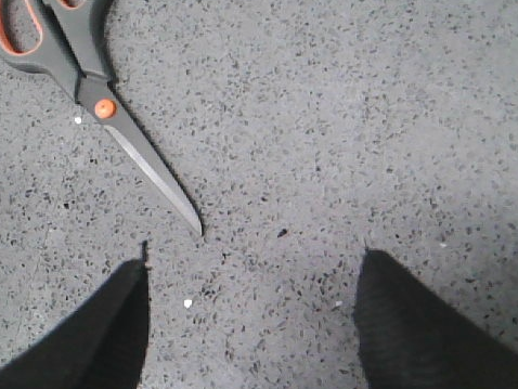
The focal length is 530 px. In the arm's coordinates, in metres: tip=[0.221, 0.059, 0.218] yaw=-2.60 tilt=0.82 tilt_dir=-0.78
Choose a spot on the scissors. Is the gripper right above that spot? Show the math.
Scissors: at (67, 52)
Spot straight below the gripper: (326, 335)
Gap right in the picture: about -0.120 m
Gap up in the picture: about 0.144 m
Picture right, in the arm's axes = (cos(yaw), sin(yaw)) = (cos(-2.60), sin(-2.60)) = (-0.857, -0.516)
Picture up, in the arm's axes = (-sin(yaw), cos(yaw)) = (0.516, -0.857)
Move = gap right * picture right + gap up * picture up = -0.120 * (-0.857, -0.516) + 0.144 * (0.516, -0.857) = (0.177, -0.061) m
New position = tip + move = (0.221, 0.059) + (0.177, -0.061) = (0.398, -0.002) m
Distance to move = sqrt(0.177^2 + (-0.061)^2) = 0.187 m
Lined up (within 0.02 m)? 0.187 >= 0.02, so no
